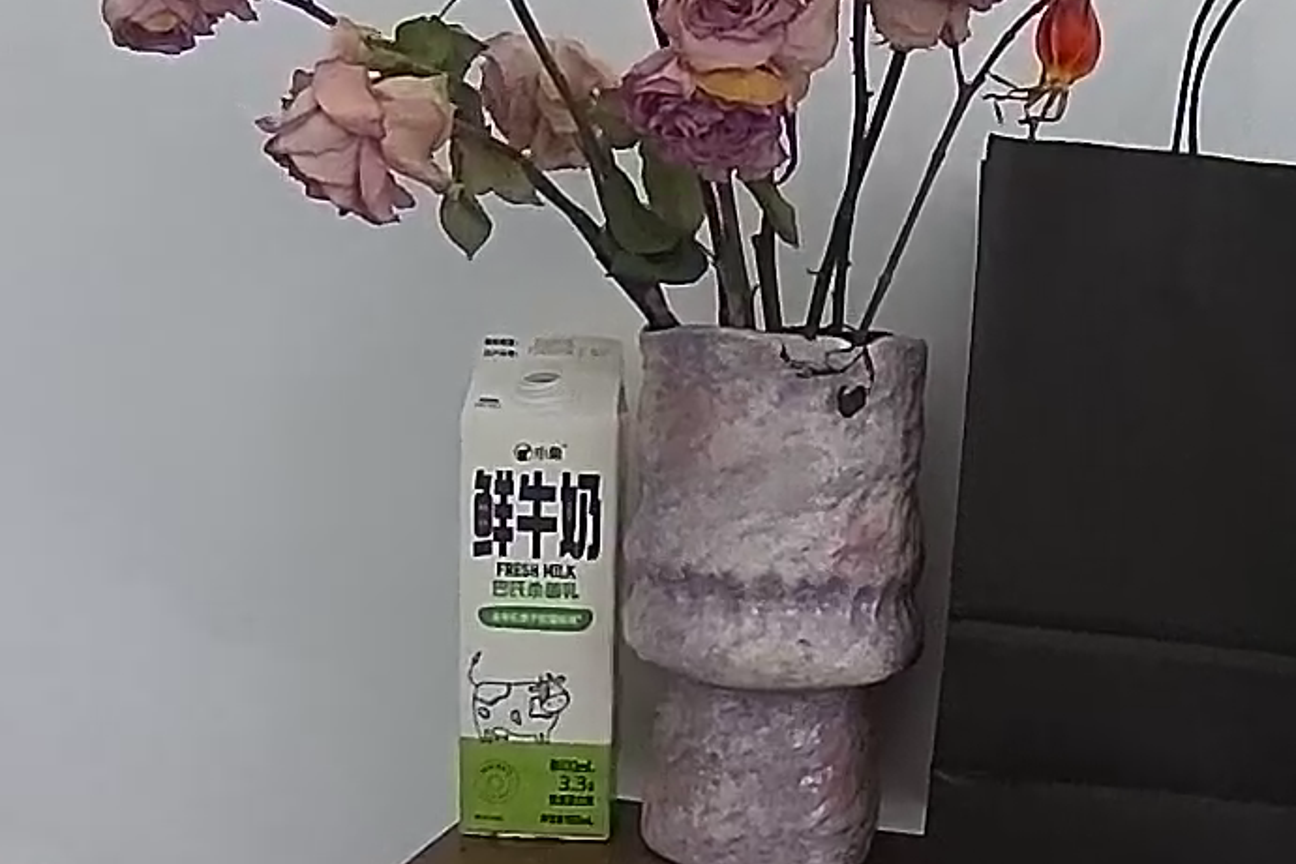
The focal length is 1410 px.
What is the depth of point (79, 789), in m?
0.871
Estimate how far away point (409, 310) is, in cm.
74.0
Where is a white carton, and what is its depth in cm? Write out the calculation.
Pixel: (539, 426)
Opposite edges: (533, 834), (544, 337)
Size in pixels = √((544 − 533)² + (834 − 337)²) = 497 px
True size ≈ 23.4 cm
Depth = focal length × true size / size in pixels = 1410 × 23.4 / 497 = 66.4 cm
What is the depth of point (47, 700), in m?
0.864
